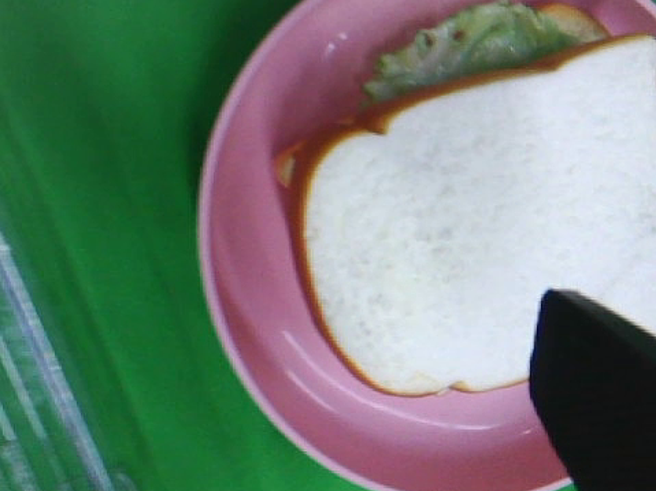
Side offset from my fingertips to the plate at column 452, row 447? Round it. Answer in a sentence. That's 3 inches to the right.
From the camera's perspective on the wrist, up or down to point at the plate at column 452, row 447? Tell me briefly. Down, in the camera frame.
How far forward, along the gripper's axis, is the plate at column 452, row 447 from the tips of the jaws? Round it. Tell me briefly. Approx. 4 inches.
